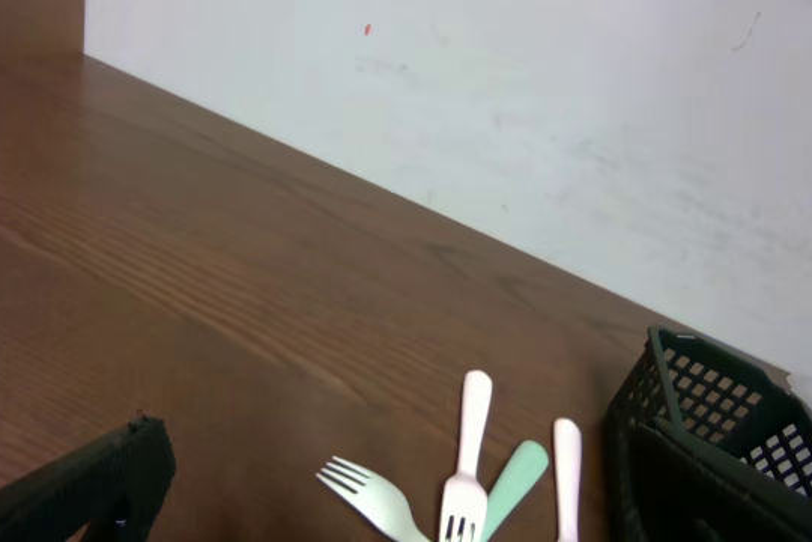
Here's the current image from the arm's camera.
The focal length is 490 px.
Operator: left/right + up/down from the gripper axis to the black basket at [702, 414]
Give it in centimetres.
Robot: In the end effector's frame, pointing the fingers straight at the black basket at [702, 414] calls for a shift of 24.8 centimetres right and 20.3 centimetres down.
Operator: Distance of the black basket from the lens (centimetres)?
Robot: From the look of it, the black basket is 39.0 centimetres from the camera.
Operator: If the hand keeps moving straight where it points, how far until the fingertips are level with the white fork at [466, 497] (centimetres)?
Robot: In the pointing direction, the distance still to close between the jaws and the white fork at [466, 497] is 13.8 centimetres.
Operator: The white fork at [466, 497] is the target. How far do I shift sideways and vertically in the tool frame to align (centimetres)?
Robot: In the gripper's frame, pointing the fingers straight at the white fork at [466, 497] calls for a shift of 4.5 centimetres right and 18.5 centimetres down.
